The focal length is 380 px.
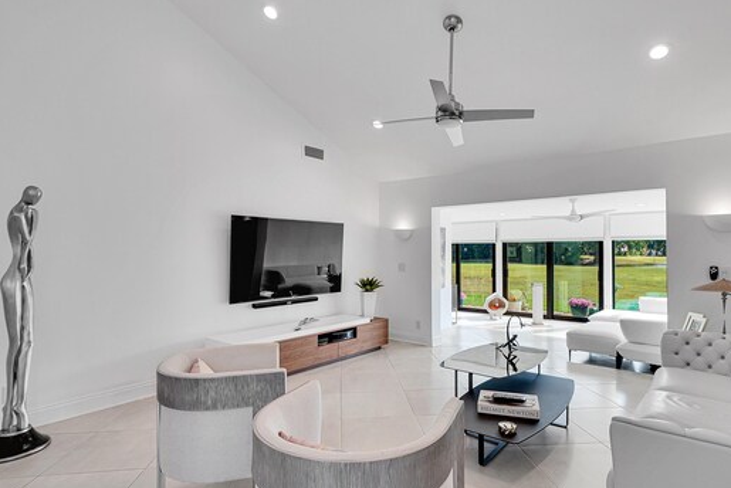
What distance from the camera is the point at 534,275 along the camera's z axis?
919 centimetres

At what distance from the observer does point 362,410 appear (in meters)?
3.70

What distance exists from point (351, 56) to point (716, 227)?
446 centimetres

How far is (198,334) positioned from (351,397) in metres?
1.97

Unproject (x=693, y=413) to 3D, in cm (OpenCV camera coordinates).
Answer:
(213, 110, 235)

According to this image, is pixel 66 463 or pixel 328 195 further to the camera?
pixel 328 195

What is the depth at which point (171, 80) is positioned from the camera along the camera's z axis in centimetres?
443

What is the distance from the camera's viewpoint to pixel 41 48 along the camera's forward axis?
3585 millimetres

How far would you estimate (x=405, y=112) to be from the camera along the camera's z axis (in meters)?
4.94

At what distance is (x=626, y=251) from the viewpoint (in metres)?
7.91

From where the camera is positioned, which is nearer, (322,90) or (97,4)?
(97,4)

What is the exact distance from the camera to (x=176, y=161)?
4440mm

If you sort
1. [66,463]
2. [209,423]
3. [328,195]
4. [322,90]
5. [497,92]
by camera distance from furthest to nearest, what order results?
1. [328,195]
2. [322,90]
3. [497,92]
4. [66,463]
5. [209,423]

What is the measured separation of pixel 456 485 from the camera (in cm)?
158

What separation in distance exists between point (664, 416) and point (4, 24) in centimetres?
586

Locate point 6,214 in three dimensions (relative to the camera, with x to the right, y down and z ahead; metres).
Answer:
(-3.02, -0.24, 3.40)

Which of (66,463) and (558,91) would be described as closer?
(66,463)

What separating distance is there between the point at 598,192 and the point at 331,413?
13.9 feet

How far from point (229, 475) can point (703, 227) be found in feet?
17.1

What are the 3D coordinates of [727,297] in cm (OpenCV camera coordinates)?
(398, 59, 398)

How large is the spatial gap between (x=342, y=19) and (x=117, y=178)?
278cm

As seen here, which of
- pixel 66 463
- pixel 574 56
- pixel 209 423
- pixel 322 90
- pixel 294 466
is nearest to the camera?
pixel 294 466

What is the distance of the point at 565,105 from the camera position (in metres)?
4.20
